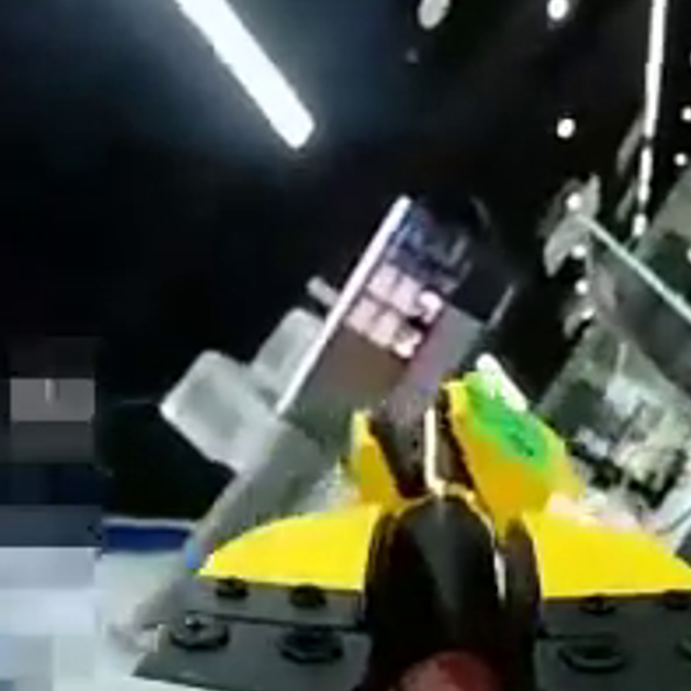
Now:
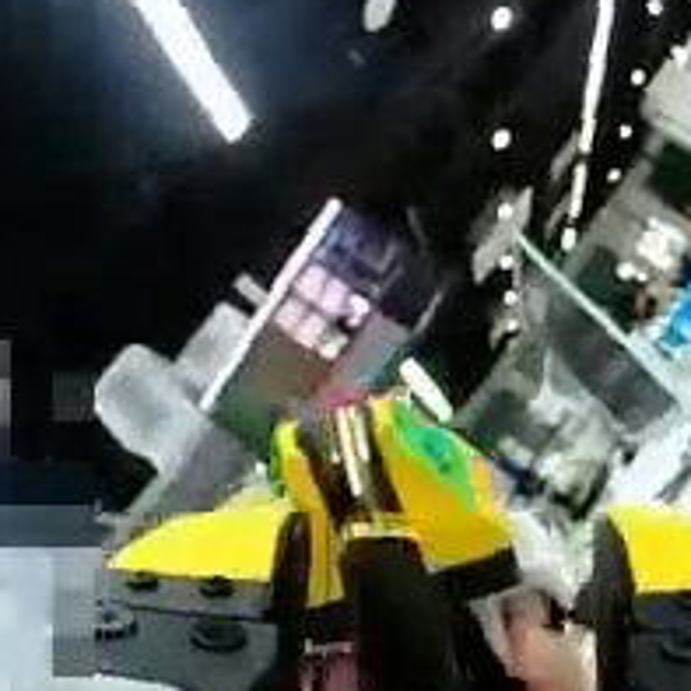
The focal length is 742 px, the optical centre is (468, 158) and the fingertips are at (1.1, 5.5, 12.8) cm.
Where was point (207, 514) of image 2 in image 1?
[292, 519]
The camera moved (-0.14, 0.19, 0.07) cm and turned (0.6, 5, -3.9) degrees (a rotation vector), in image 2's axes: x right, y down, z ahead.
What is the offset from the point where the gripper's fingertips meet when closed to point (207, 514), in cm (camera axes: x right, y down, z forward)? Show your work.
In image 1: (292, 519)
Lens distortion: too large to triangulate
Depth ≈ 9.9 cm
Right of the camera ≈ -4.0 cm
Down from the camera ≈ 5.4 cm
Offset = (right, down, depth) − fingertips = (-4.0, 5.4, 9.9) − (1.1, 5.5, 12.8) = (-5.1, -0.1, -2.9) cm
Between the fingers? no
